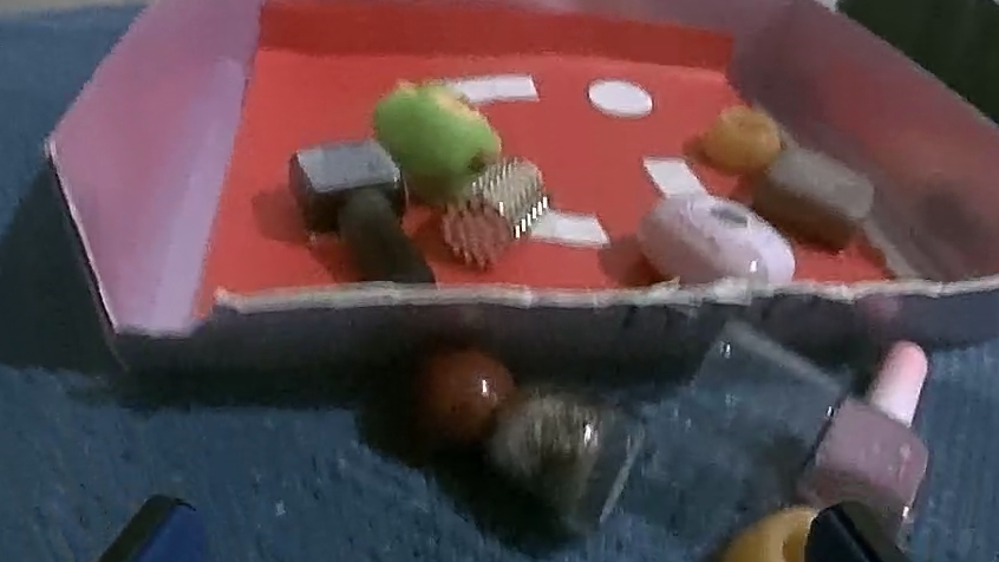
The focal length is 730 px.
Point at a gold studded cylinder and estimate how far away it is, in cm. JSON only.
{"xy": [504, 202], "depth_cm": 22.0}
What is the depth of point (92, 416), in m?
0.162
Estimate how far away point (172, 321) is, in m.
0.189
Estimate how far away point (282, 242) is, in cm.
22.6
